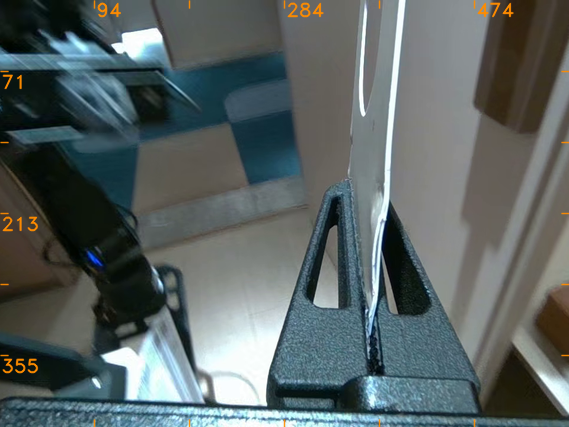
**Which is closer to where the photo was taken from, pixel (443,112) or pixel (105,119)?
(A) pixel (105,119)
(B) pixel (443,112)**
A

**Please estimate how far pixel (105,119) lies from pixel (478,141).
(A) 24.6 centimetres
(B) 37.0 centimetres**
B

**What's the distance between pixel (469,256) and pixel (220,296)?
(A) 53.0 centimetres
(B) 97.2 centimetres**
B

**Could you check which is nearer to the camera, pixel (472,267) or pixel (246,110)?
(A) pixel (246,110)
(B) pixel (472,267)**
B

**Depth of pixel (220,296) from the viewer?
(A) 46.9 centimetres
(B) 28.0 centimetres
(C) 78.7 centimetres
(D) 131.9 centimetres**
D

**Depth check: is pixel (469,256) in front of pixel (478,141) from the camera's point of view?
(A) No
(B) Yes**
A

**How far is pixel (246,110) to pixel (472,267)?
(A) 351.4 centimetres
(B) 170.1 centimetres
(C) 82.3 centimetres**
B

